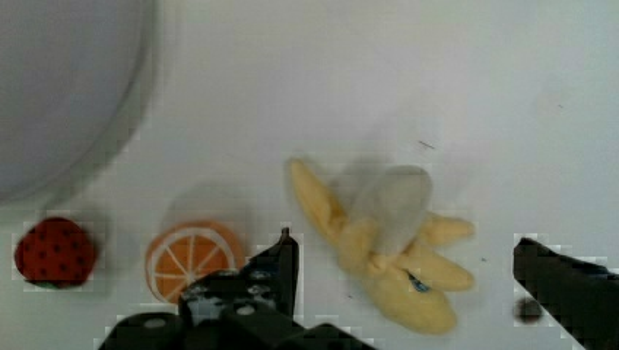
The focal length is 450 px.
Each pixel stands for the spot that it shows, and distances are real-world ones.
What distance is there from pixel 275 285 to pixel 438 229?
0.16 m

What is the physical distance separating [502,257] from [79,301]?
25.1 centimetres

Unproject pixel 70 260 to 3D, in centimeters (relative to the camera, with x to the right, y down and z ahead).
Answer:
(-14.0, 5.1, 25.7)

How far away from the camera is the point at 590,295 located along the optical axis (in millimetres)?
124

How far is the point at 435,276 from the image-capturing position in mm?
244

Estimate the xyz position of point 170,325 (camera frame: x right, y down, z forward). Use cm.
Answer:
(-3.0, 3.2, 9.2)

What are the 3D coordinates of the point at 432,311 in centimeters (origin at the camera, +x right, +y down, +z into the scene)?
(6.4, 7.7, 24.7)

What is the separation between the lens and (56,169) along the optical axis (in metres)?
0.28

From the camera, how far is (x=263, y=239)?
266mm

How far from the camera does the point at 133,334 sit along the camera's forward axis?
9.1 centimetres

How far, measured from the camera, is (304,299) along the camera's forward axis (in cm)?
26.2

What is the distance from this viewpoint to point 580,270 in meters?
0.13

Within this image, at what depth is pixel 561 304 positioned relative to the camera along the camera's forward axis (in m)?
0.14

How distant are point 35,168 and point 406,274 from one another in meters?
0.23

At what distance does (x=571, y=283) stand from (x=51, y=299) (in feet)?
0.91

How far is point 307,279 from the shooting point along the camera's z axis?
0.26 meters
